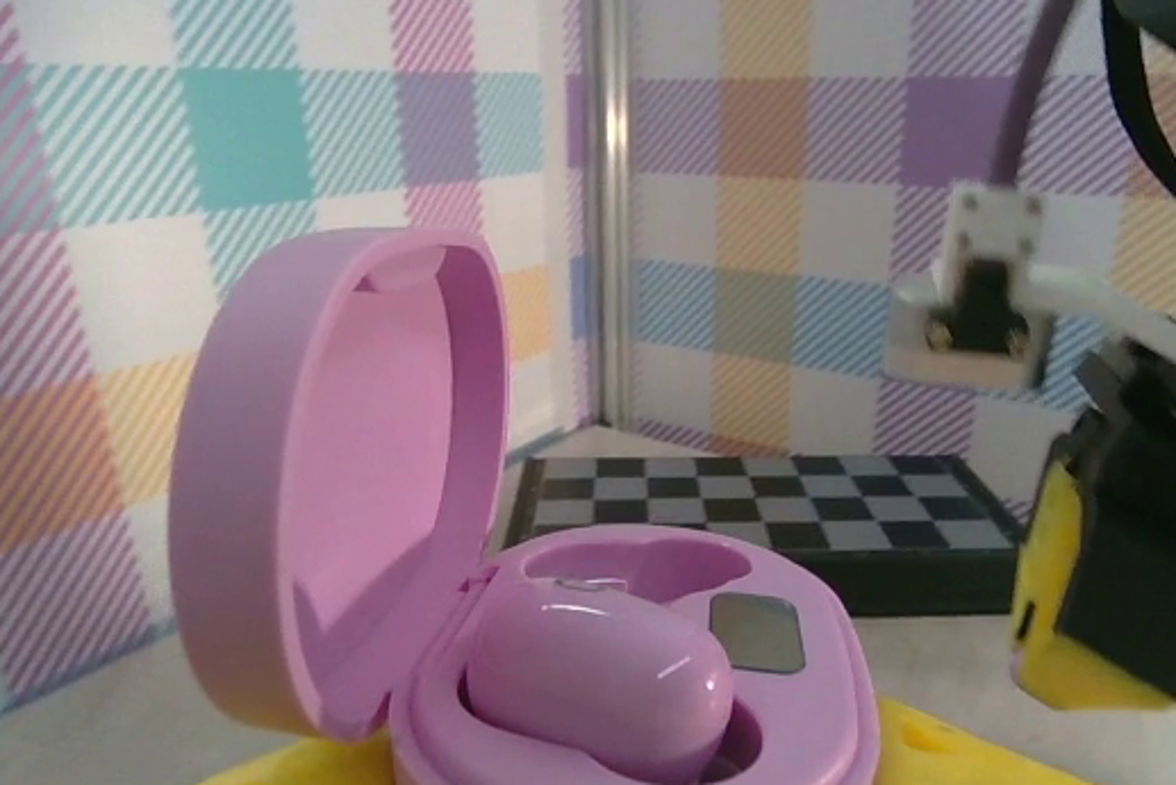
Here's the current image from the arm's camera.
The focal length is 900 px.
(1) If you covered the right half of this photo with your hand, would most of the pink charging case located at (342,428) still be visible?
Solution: yes
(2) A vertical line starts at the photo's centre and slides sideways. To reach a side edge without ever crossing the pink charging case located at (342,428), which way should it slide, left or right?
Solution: right
